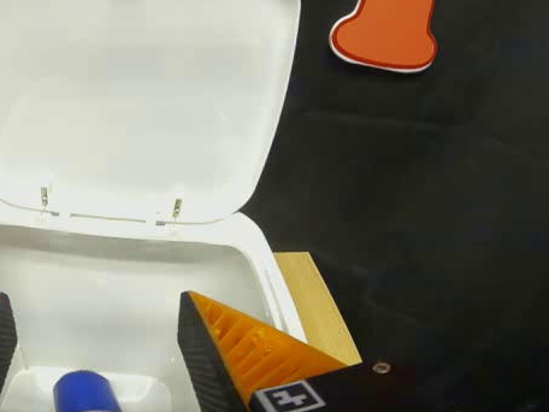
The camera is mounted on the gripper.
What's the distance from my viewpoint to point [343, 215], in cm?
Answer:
The depth is 58.4 cm.
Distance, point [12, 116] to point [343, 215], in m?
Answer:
Close to 0.489 m.
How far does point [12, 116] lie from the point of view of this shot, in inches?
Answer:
I'd say 6.7 in.
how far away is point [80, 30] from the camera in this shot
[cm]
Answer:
15.2 cm or so.
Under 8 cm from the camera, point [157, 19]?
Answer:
No.
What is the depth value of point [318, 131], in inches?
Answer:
Point [318, 131] sits about 17.9 in away.
